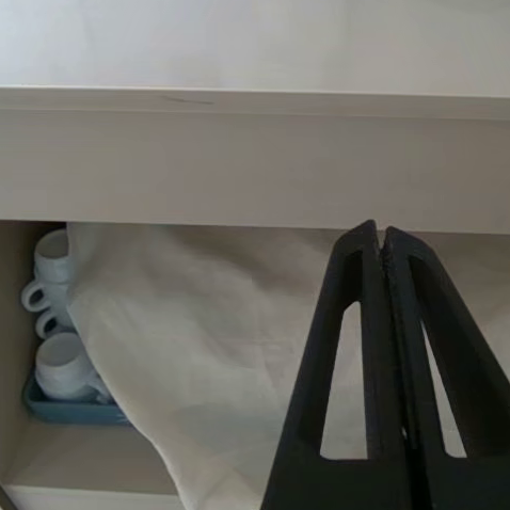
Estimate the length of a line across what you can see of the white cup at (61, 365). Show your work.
Actual size ≈ 7.6 cm
Endpoints: (47, 339), (79, 399)
Apparent size = sqrt((79 - 47)^2 + (399 - 339)^2) = 68 px
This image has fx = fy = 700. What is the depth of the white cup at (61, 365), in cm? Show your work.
Distance = focal length * actual size / apparent size = 700 * 7.6 / 68 = 78.2 cm
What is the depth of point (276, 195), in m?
0.437
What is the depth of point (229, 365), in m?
0.717
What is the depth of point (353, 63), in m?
0.403
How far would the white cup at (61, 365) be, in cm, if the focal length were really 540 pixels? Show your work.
Distance = focal length * actual size / apparent size = 540 * 7.6 / 68 = 60.4 cm
